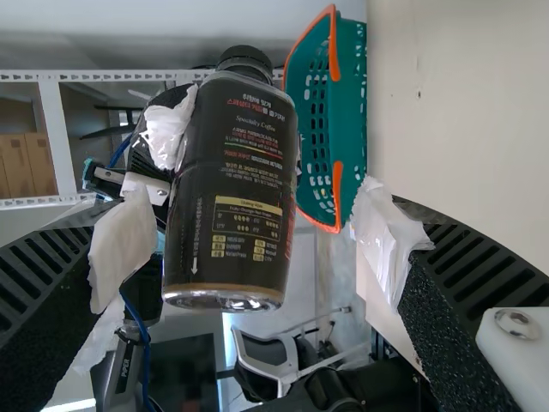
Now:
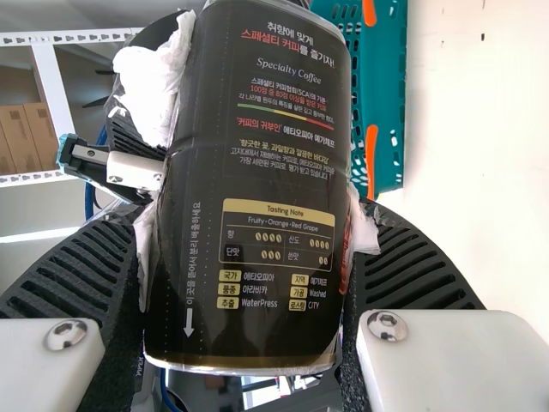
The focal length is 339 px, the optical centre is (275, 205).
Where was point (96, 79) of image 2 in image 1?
[94, 113]
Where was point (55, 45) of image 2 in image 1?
[60, 83]
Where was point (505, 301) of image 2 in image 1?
hidden
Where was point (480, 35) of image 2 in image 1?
[418, 93]
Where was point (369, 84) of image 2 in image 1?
[336, 128]
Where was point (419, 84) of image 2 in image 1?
[376, 129]
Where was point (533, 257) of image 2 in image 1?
hidden
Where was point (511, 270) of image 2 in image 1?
hidden
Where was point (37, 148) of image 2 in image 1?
[33, 175]
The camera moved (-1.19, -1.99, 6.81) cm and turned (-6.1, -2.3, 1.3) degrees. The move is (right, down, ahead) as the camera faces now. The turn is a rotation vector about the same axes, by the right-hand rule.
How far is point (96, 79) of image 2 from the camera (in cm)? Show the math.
In image 1: (94, 113)
Lens distortion: small
Without the rotation = (94, 113) rotated by (6.1, 2.3, -1.3) degrees = (103, 79)
Parallax in x = 103 - 96 = 7 px, too small to triangulate
Depth by eye ≈ 131.4 cm
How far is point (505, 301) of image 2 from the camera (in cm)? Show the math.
In image 1: hidden, so can't triangulate
Depth by eye ≈ 35.4 cm
